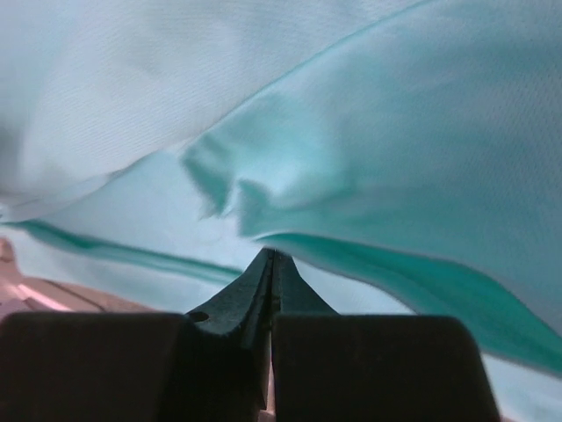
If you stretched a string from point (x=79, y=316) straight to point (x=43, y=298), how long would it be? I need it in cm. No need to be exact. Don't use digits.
fifty-six centimetres

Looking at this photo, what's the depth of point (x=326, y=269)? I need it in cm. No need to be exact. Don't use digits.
sixteen centimetres

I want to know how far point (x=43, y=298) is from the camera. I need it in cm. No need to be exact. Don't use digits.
forty-eight centimetres

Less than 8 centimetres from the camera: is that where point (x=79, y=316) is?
yes

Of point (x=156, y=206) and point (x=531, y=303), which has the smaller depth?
point (x=531, y=303)

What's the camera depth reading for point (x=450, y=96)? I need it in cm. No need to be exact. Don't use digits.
nine centimetres

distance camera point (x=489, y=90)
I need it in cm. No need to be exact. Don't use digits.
nine centimetres

